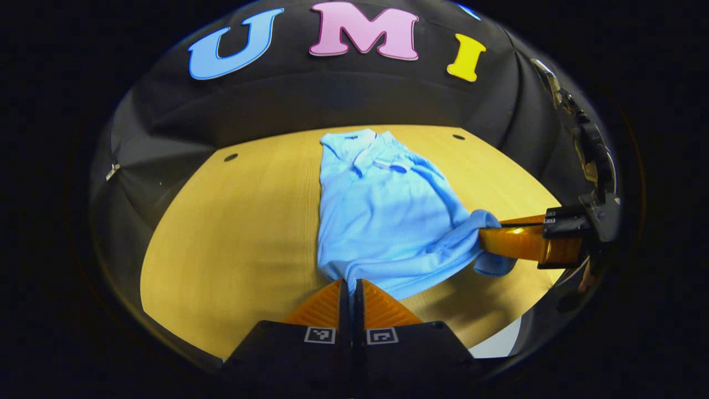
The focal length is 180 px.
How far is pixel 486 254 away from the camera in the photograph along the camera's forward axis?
0.491ft

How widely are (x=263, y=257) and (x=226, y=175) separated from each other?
32.3 cm

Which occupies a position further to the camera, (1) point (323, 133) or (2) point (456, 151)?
(1) point (323, 133)

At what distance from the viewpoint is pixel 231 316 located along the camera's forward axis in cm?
13.6

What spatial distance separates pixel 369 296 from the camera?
11.0cm

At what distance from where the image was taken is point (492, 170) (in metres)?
0.37

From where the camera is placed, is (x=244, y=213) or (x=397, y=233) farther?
(x=244, y=213)

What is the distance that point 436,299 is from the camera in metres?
0.16

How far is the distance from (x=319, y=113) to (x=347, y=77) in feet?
0.58

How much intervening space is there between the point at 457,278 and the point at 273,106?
67.7cm

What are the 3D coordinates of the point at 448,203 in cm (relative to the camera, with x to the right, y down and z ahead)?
(16.0, 0.0, 26.7)

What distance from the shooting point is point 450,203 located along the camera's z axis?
26.3 centimetres

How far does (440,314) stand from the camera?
0.463 feet

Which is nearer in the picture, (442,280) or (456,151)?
(442,280)

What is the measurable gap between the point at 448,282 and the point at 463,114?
0.79 meters

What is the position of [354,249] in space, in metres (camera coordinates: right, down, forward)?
(0.002, 0.066, 0.214)

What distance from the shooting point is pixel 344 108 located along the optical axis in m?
0.53
